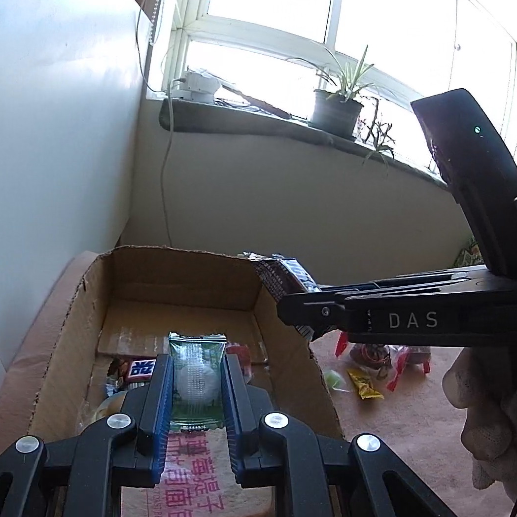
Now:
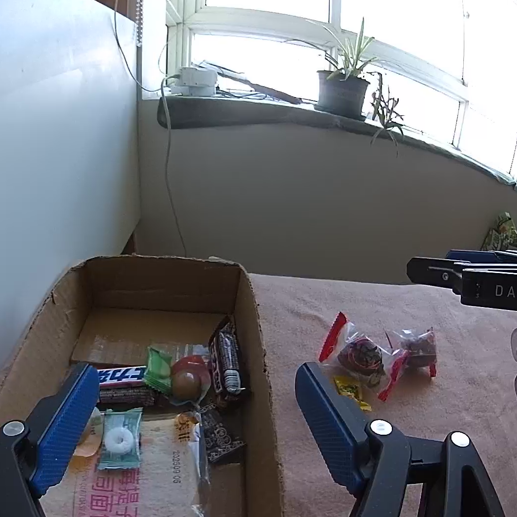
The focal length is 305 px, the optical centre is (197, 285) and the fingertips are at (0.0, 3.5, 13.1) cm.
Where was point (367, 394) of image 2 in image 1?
[377, 385]
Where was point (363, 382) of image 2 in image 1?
[372, 375]
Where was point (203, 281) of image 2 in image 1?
[228, 277]
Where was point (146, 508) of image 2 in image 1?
[224, 496]
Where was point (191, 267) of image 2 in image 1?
[219, 263]
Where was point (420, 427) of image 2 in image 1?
[422, 414]
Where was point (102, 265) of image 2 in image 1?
[129, 256]
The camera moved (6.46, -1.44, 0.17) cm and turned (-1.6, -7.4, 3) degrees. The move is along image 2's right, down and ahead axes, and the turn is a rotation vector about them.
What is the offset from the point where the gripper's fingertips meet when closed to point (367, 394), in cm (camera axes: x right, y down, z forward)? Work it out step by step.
Match in image 1: (377, 385)
Lens distortion: too large to triangulate
Depth ≈ 23.8 cm
Right of the camera ≈ 15.8 cm
Down from the camera ≈ 10.1 cm
From the fingertips = (right, down, depth) - fingertips = (15.8, 10.1, 23.8) - (0.0, 3.5, 13.1) = (15.8, 6.6, 10.7) cm
If I closed now, would that point be between the fingertips? no
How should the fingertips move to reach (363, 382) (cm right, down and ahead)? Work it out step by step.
Match in image 1: (372, 375)
Lens distortion: too large to triangulate
Depth ≈ 24.6 cm
Right of the camera ≈ 15.7 cm
Down from the camera ≈ 9.1 cm
From the fingertips = (right, down, depth) - fingertips = (15.7, 9.1, 24.6) - (0.0, 3.5, 13.1) = (15.7, 5.6, 11.5) cm
If I closed now, would that point be between the fingertips? no
